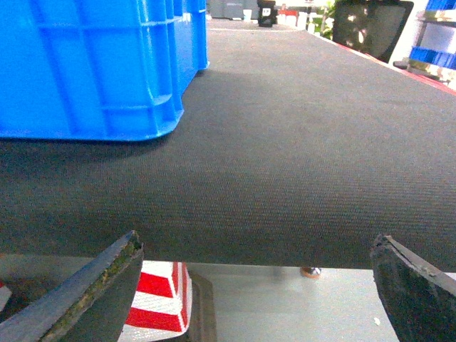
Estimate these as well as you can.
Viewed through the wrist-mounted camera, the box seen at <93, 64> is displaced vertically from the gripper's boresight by 40 mm up.
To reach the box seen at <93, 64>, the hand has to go left.
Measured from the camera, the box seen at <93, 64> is 187 mm away.
